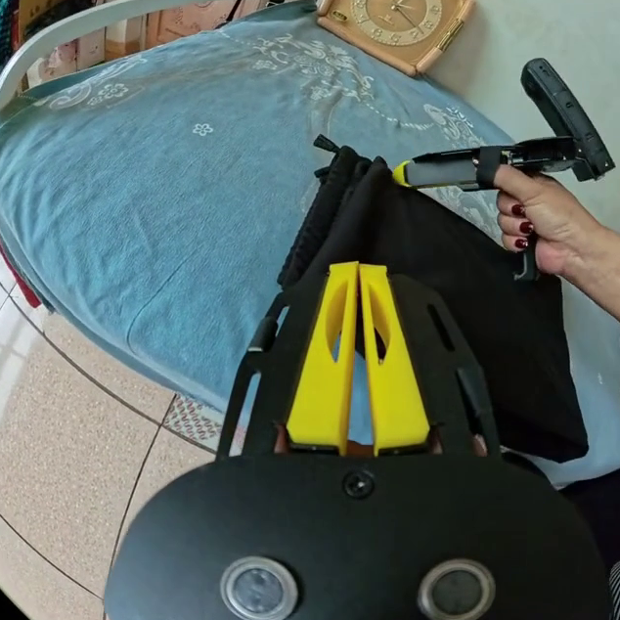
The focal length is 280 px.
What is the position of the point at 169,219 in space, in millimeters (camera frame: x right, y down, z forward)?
(-187, -111, 327)

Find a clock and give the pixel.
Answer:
(397, 7)

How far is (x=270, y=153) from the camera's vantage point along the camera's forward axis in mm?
425

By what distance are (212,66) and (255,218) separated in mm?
506

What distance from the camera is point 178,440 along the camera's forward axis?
0.994 m

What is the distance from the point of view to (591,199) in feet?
3.298

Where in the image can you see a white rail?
(129, 7)

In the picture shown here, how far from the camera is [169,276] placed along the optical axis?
0.304 meters

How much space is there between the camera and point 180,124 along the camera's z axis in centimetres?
39.1

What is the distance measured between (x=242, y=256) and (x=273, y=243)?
0.047 meters

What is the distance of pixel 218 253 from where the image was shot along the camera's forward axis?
0.331 meters

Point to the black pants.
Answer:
(463, 288)

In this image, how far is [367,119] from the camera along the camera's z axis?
23.42 inches

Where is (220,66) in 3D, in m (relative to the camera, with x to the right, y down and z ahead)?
(-0.250, -0.575, 0.494)

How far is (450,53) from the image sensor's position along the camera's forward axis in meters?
0.835

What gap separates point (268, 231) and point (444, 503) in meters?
0.359

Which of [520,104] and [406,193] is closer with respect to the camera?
[406,193]

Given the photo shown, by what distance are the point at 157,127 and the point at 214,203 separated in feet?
0.693

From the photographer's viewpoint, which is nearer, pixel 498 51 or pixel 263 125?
pixel 263 125
